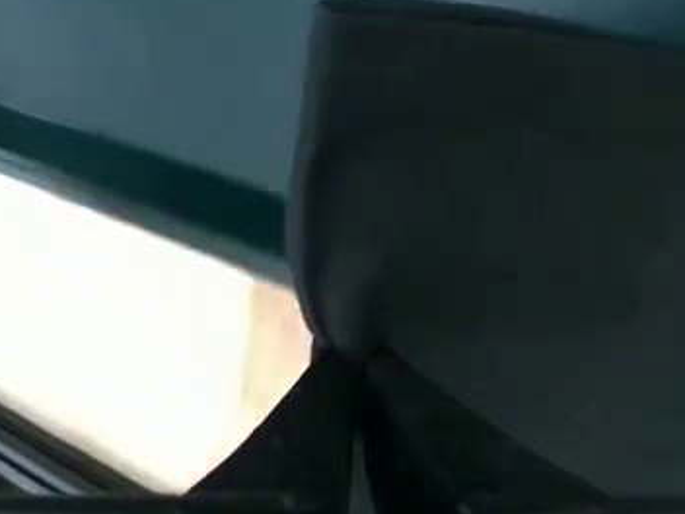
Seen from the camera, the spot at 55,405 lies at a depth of 0.316 meters.
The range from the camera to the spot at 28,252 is 0.284 meters.
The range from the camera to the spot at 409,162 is 0.105 meters.
